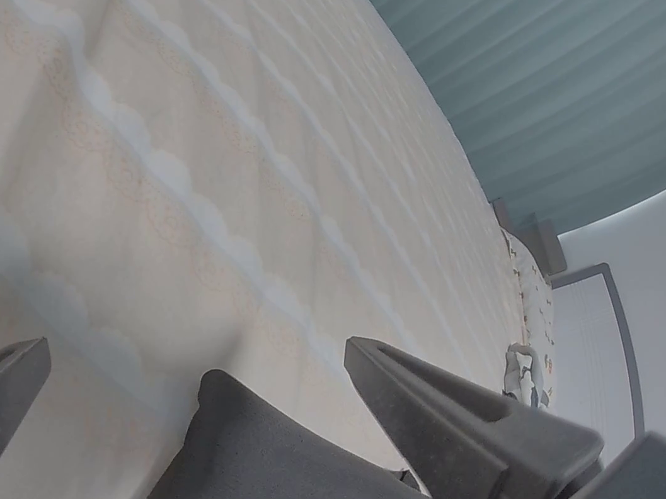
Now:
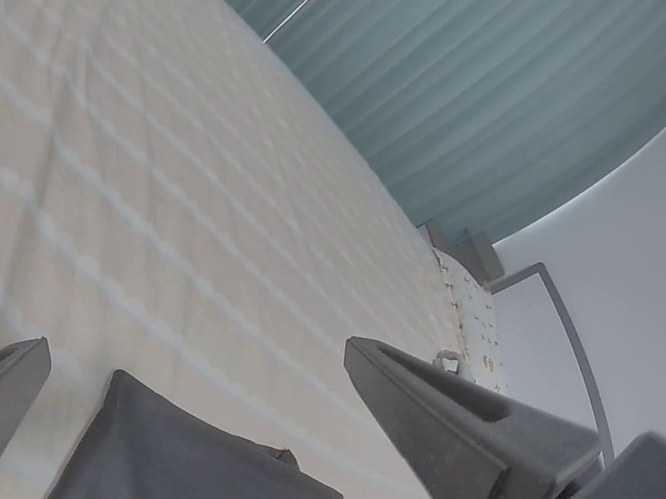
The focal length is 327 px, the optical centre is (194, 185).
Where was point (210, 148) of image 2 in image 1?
[317, 52]
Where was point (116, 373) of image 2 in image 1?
[210, 375]
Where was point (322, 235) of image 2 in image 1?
[428, 188]
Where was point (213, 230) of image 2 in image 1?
[334, 153]
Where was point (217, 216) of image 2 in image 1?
[335, 135]
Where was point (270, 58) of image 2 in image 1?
out of view
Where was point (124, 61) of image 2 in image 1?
out of view
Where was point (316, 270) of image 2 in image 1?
[428, 230]
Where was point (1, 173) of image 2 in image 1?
[26, 2]
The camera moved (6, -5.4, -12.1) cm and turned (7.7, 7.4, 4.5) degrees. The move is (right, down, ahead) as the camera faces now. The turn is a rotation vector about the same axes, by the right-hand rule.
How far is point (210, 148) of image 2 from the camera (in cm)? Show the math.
In image 1: (317, 52)
Lens distortion: too large to triangulate
Depth by eye ~ 49.7 cm
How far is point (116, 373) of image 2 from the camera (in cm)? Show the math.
In image 1: (210, 375)
Lens distortion: too large to triangulate
Depth by eye ~ 23.0 cm
